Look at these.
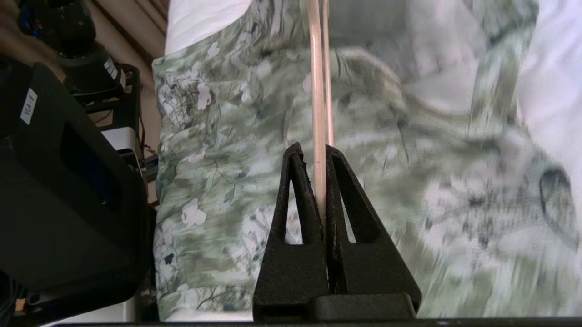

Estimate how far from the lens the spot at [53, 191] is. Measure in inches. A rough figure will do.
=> about 11 inches
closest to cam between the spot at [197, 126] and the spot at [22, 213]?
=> the spot at [22, 213]
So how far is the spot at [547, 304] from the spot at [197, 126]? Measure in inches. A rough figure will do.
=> about 18 inches
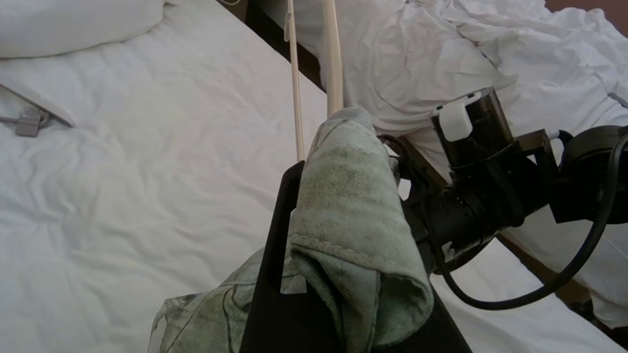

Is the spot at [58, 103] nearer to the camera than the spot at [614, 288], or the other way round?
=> the spot at [58, 103]
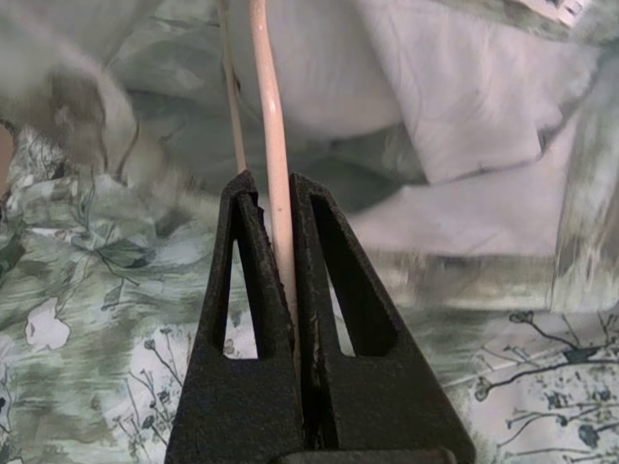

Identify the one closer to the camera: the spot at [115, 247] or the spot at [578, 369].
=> the spot at [578, 369]
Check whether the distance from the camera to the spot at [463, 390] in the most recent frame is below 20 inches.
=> yes
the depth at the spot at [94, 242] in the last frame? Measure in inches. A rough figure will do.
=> about 15 inches
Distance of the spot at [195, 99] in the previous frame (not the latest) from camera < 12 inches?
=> no
